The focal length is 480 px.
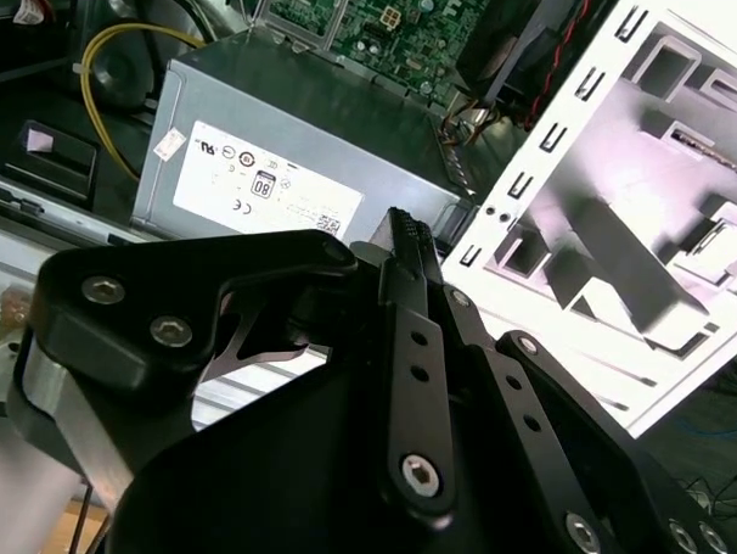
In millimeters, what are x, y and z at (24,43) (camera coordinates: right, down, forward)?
(-199, -135, 273)

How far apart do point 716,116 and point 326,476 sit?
394 millimetres

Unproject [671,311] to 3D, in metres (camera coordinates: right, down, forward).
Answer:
(0.163, 0.018, 0.257)

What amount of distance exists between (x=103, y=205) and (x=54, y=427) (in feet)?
0.614

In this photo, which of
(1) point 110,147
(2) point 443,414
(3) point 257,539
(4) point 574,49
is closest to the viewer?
(3) point 257,539

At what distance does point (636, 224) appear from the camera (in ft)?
1.255

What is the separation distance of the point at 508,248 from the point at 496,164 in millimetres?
116

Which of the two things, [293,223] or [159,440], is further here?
[293,223]

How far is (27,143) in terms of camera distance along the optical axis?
0.688 ft

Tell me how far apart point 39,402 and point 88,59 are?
24.8 cm

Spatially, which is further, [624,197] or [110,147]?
[624,197]

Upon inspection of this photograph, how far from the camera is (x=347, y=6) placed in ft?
0.981

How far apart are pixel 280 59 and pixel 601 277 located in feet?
0.916

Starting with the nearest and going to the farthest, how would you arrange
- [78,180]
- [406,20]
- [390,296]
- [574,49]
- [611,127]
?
[390,296], [574,49], [78,180], [406,20], [611,127]

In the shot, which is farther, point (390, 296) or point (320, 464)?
point (390, 296)

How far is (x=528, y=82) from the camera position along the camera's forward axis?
0.189 meters

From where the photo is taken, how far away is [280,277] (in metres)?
0.101

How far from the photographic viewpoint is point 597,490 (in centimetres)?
9.1

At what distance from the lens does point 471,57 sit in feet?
0.825

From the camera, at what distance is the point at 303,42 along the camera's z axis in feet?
1.007

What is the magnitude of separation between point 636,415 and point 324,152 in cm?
47.4

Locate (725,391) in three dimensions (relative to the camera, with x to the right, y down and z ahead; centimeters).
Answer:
(120.4, 38.6, 161.4)

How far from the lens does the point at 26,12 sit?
0.253 metres
